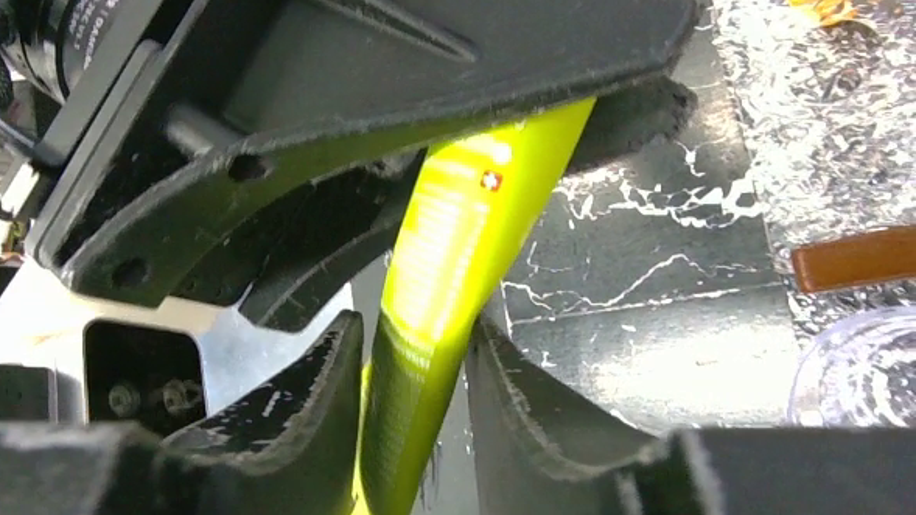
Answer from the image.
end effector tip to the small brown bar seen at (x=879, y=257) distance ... 19 cm.
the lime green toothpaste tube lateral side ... Right.
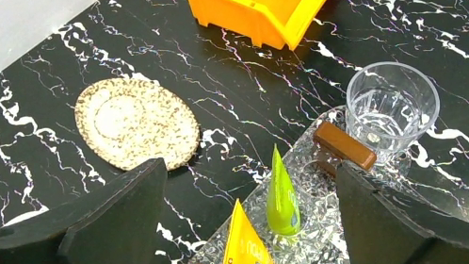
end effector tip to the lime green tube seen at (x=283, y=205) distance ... 11 cm.
